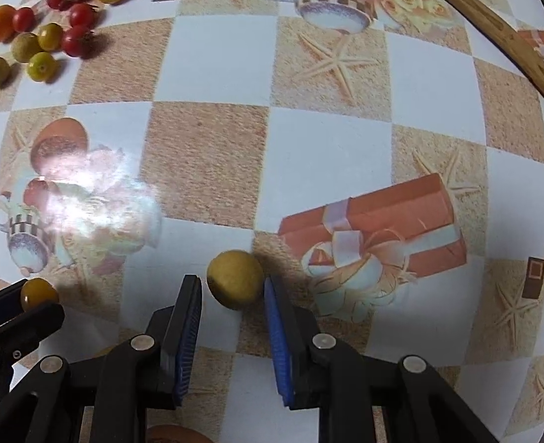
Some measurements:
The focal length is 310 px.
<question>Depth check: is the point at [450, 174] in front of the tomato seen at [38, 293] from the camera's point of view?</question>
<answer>No.</answer>
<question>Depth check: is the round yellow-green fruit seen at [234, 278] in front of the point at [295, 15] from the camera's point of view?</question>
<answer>Yes.</answer>
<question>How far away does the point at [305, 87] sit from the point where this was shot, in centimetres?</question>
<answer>~15.1 centimetres.</answer>
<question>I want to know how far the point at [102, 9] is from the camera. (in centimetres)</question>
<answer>~16.0 centimetres.</answer>
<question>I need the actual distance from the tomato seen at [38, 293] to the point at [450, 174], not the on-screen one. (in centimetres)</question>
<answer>~23.0 centimetres.</answer>
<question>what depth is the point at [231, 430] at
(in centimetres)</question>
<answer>~14.2 centimetres.</answer>
